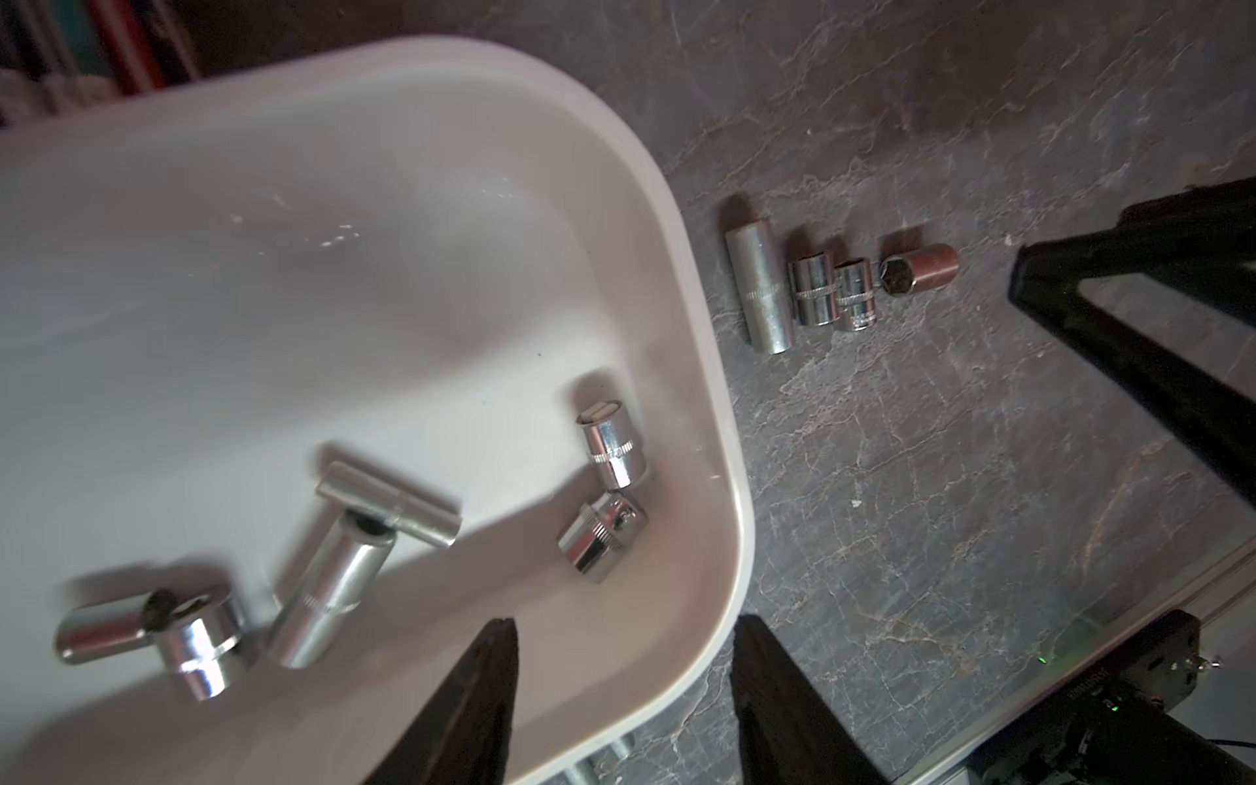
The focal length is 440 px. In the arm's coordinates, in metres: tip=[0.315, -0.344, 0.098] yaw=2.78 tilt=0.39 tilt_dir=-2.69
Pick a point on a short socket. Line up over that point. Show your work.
Short socket: at (612, 439)
Going straight down, the gripper lands at: (567, 487)
Gap right in the picture: about 0.016 m
Gap up in the picture: about 0.019 m
Picture right, in the arm's axes = (cos(yaw), sin(yaw)) = (cos(2.78), sin(2.78)) = (-0.935, 0.354)
Picture up, in the arm's axes = (-sin(yaw), cos(yaw)) = (-0.354, -0.935)
Move = gap right * picture right + gap up * picture up = 0.016 * (-0.935, 0.354) + 0.019 * (-0.354, -0.935) = (-0.022, -0.012) m
New position = tip + move = (0.315, -0.344) + (-0.022, -0.012) = (0.293, -0.356) m
Length of the move = sqrt((-0.022)^2 + (-0.012)^2) = 0.025 m
Lined up before the move (within 0.02 m)? 0.025 >= 0.02, so no
